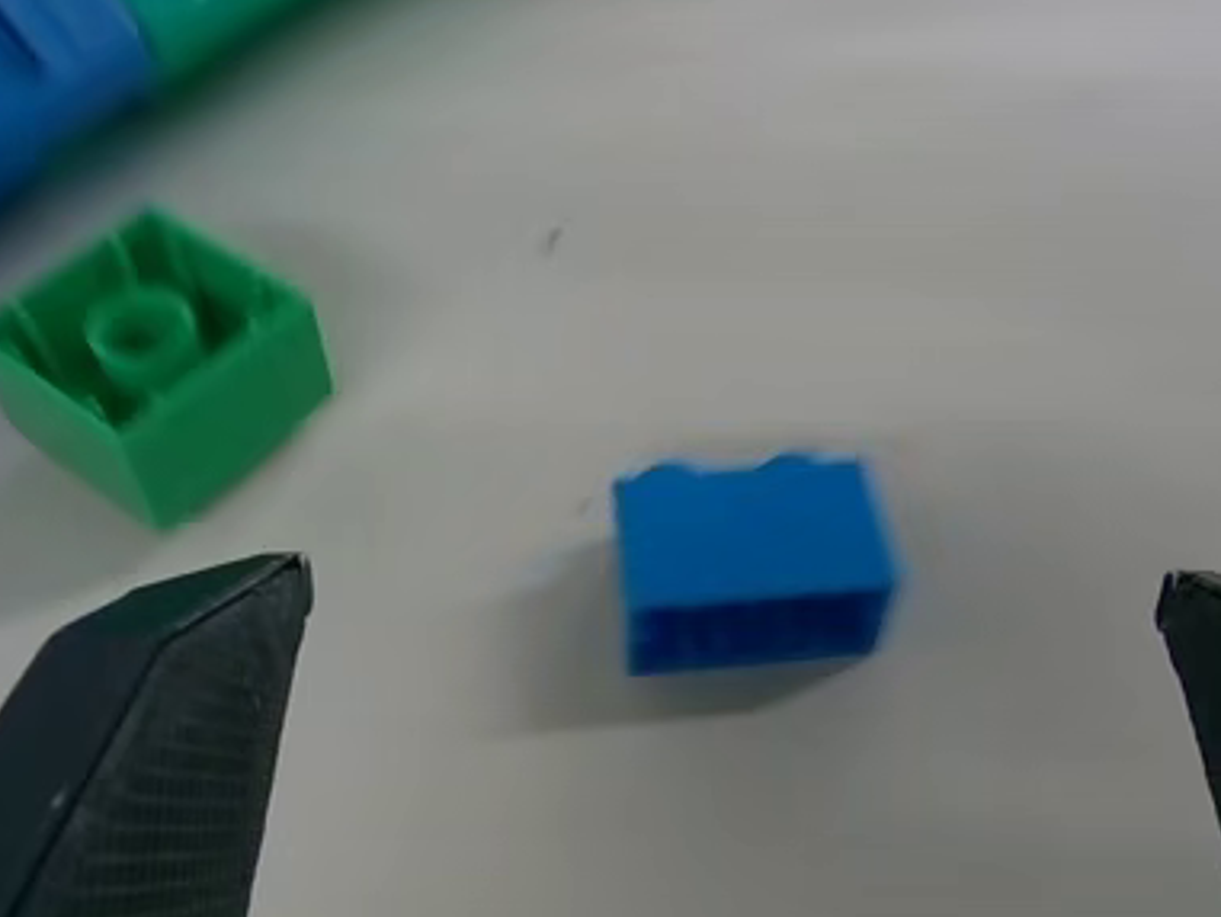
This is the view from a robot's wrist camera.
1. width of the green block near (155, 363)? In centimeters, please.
approx. 4.2 cm
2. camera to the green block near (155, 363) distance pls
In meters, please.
approx. 0.166 m
